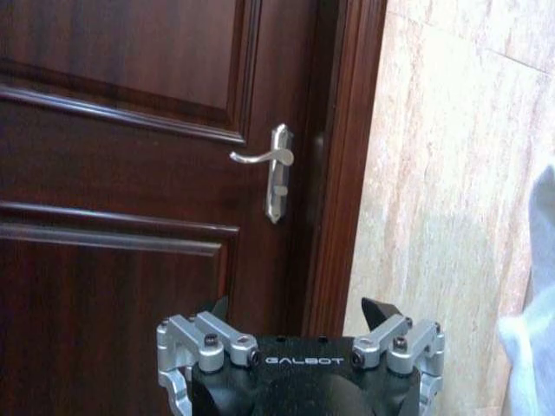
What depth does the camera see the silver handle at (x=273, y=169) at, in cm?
approx. 54.1 cm
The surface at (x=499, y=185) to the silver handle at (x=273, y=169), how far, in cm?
approx. 47.1 cm
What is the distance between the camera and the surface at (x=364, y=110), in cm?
approx. 46.4 cm
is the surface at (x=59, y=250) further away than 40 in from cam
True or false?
false
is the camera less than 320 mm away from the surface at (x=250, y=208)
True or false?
false
